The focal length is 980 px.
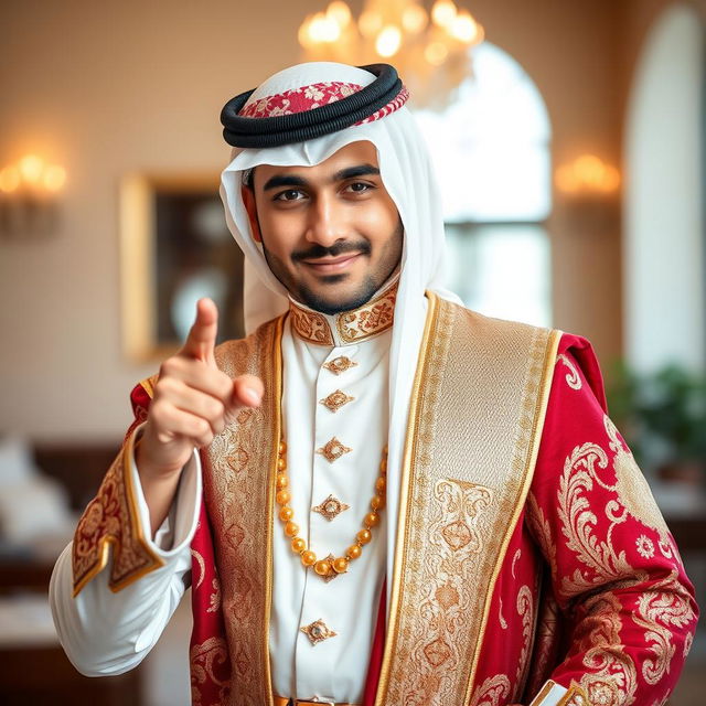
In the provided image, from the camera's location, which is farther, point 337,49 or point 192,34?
point 192,34

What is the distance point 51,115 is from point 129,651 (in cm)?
681

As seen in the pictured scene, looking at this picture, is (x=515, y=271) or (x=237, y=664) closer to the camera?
(x=237, y=664)

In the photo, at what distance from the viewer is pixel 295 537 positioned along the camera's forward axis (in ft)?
5.19

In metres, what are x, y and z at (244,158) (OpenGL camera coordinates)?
(-0.18, 0.33, -1.65)

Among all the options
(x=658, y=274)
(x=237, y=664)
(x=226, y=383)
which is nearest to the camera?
(x=226, y=383)

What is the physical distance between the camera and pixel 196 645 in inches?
65.2

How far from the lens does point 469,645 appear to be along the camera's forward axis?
1497mm

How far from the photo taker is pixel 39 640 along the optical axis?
3.94 m

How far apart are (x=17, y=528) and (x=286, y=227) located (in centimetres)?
502

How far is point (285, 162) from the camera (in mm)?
1580

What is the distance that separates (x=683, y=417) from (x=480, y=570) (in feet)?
17.9

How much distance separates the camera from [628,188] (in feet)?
23.9

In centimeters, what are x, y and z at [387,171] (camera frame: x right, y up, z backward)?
(6, 30, -160)

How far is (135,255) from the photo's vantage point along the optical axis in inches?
302

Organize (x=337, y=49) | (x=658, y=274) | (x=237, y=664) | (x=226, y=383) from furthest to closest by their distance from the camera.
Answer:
(x=658, y=274)
(x=337, y=49)
(x=237, y=664)
(x=226, y=383)

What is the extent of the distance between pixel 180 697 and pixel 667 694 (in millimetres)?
3373

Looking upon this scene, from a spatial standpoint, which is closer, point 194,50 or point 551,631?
point 551,631

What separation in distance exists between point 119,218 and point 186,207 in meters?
0.53

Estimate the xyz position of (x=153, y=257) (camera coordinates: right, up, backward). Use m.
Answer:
(-1.56, 0.75, -7.73)

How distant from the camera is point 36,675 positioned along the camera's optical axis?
12.5 feet

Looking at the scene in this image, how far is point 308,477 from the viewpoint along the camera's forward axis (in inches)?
64.6

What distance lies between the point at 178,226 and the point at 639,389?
3.70 metres
